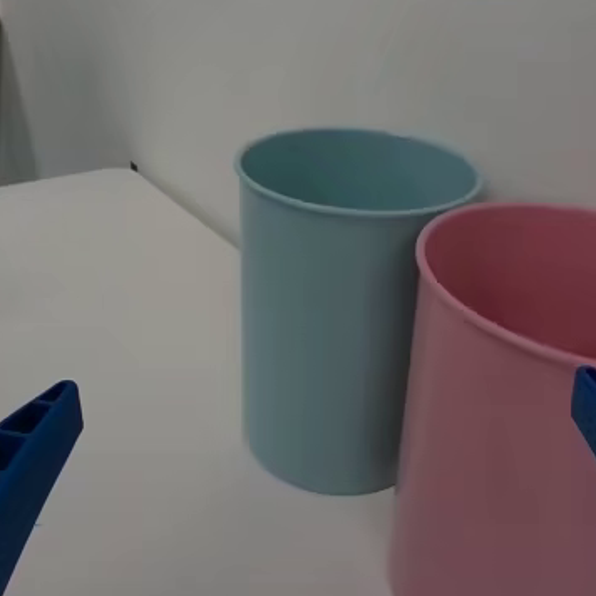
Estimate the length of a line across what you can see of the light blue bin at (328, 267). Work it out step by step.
Real size ≈ 26.4 cm
Edges: (358, 131), (358, 493)
Size in the image = 493 - 131 = 362 px
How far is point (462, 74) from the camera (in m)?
0.483
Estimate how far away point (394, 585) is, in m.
0.393
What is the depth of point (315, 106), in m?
0.634
